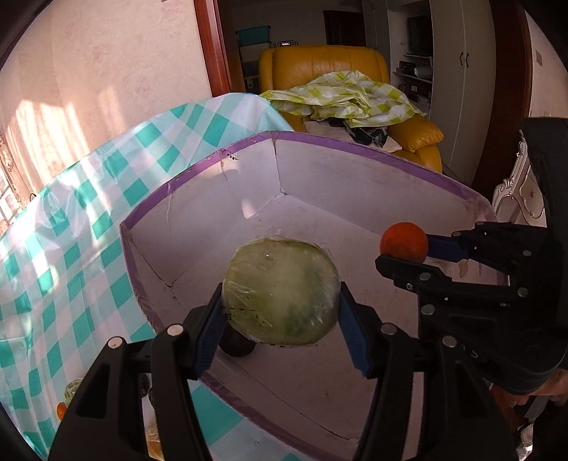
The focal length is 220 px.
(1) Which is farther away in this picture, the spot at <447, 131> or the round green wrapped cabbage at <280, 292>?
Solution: spot at <447, 131>
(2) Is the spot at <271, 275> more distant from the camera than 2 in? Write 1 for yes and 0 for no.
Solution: 1
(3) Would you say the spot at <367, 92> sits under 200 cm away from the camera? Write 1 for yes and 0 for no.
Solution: 1
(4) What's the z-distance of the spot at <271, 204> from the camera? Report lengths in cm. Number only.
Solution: 35.4
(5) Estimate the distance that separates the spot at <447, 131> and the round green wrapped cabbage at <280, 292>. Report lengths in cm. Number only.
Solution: 214.6
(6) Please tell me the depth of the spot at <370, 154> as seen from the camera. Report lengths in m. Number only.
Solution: 0.232
